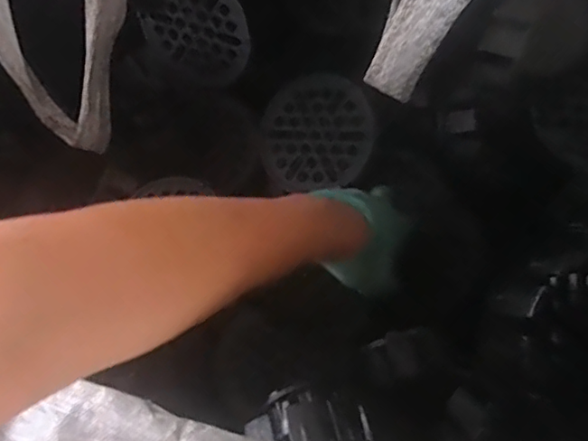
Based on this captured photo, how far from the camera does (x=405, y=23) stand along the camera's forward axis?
11.72 inches

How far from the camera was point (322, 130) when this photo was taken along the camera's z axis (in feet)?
1.977

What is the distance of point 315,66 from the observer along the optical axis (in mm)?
604

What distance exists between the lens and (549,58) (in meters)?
0.487

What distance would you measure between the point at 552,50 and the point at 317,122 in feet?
0.790

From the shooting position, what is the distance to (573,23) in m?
0.471

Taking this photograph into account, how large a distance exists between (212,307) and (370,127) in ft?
0.996

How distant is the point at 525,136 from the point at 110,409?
0.424 meters

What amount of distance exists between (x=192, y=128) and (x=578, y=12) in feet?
1.511

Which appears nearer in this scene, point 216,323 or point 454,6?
point 454,6

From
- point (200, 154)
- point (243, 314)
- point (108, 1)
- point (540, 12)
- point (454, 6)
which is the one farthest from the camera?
point (200, 154)

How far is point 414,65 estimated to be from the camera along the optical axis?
1.018 feet

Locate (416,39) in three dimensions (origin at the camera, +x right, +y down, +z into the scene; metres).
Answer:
(0.067, -0.098, 0.295)

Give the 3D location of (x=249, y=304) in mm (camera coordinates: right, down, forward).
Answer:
(-50, 95, 616)

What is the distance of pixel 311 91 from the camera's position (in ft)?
2.001

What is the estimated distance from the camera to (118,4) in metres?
0.541

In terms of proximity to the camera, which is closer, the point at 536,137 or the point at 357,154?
the point at 536,137

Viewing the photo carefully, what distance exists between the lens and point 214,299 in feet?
1.123

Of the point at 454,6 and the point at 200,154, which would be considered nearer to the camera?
the point at 454,6

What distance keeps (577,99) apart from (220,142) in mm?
424

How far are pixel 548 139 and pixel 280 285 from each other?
311 millimetres

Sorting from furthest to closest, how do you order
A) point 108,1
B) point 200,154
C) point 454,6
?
1. point 200,154
2. point 108,1
3. point 454,6

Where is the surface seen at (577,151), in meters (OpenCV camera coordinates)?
(0.253, -0.062, 0.485)
